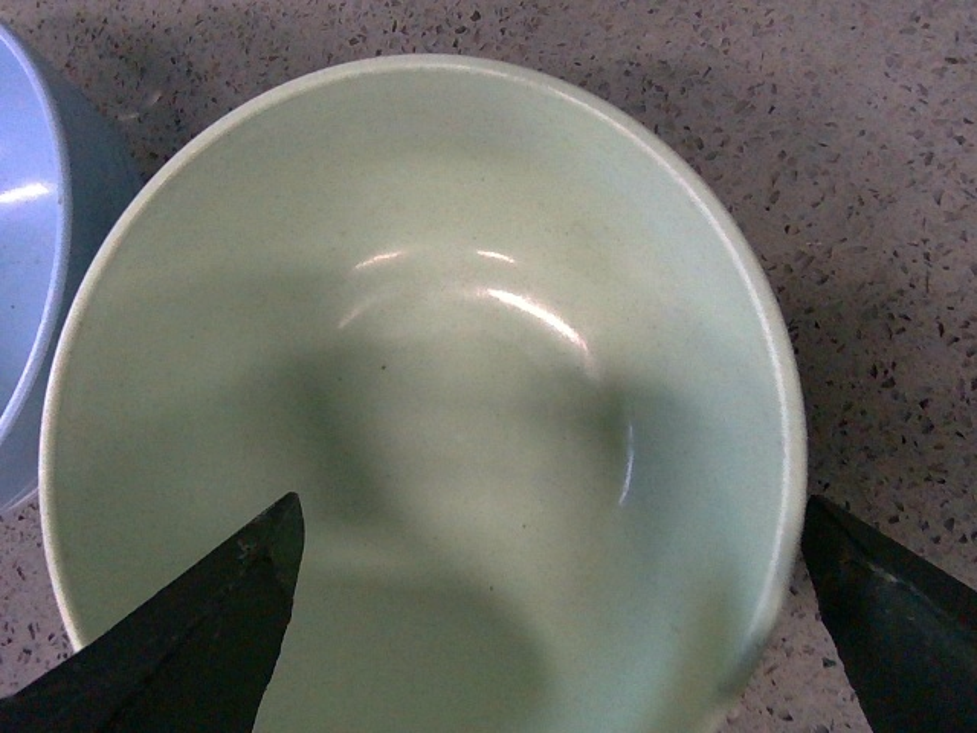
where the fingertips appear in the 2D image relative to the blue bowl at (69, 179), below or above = below
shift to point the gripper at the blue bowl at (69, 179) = 93mm left and 43mm up
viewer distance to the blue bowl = 122mm
